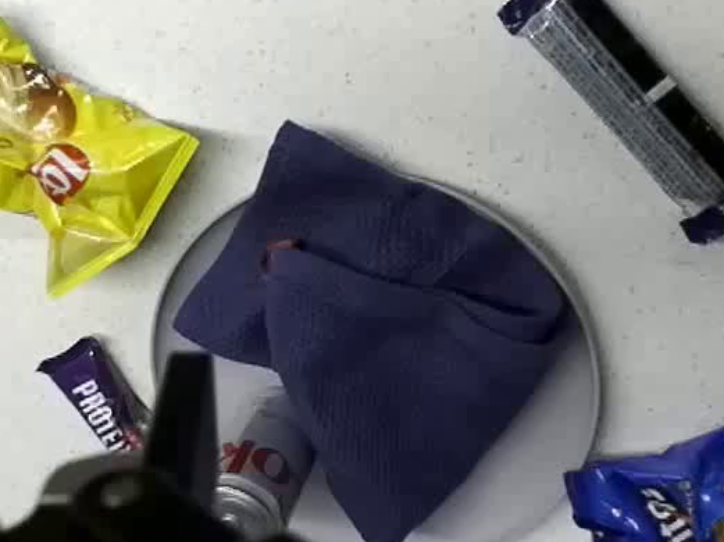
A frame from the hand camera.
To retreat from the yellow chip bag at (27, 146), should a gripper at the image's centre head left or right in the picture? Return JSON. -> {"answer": "right"}
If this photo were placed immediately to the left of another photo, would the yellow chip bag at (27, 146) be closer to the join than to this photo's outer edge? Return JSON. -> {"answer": "no"}
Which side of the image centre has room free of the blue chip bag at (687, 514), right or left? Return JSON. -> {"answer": "left"}
